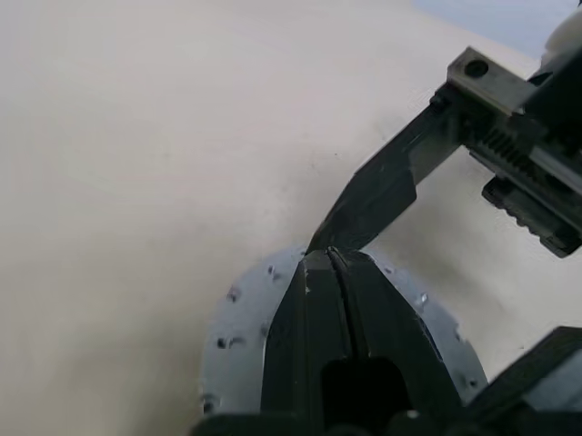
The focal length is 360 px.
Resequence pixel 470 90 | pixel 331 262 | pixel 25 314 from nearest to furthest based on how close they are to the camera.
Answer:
pixel 331 262 → pixel 470 90 → pixel 25 314

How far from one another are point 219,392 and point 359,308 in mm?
40

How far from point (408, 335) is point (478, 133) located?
3.39 inches

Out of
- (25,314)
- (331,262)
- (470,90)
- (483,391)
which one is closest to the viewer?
(483,391)

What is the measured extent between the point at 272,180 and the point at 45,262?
4.61 inches

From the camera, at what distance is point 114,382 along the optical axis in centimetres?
12.2

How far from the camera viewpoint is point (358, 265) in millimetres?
80

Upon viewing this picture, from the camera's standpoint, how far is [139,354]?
13.1 cm

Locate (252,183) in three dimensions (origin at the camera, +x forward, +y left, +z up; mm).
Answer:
(202, 22, 21)

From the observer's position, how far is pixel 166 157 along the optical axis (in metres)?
0.201

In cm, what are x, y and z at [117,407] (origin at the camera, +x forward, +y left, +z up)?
(11.8, 5.8, -6.2)

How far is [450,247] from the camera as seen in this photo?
203mm

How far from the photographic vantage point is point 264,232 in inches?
7.06

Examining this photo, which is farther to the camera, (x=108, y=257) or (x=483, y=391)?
(x=108, y=257)

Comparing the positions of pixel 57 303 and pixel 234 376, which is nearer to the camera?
pixel 234 376

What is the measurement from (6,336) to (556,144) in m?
0.187

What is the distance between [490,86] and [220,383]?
0.368 feet

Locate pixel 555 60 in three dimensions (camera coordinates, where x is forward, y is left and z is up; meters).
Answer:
(0.102, -0.076, 0.046)

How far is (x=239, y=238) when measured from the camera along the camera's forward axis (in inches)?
6.84

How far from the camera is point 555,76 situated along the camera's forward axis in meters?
0.095

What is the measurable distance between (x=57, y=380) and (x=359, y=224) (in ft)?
0.373

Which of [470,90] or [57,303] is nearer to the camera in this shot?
[470,90]

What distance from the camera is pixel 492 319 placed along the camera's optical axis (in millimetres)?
175
